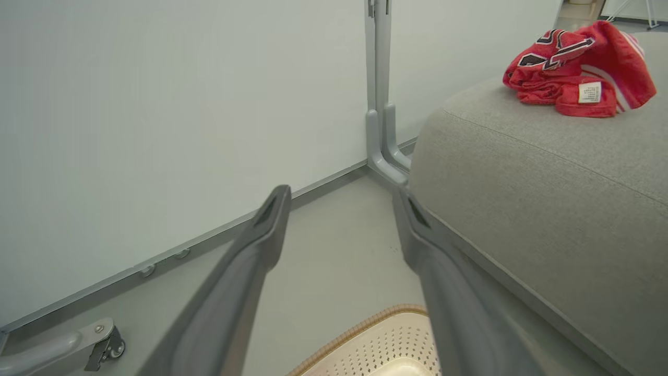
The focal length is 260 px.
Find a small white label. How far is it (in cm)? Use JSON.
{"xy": [590, 89], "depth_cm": 34.1}
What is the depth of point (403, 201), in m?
0.095
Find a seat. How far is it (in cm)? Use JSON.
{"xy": [541, 181], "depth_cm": 34.2}
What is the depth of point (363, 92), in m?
0.681
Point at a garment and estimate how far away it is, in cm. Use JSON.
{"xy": [578, 72], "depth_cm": 35.9}
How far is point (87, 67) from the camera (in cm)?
36.8
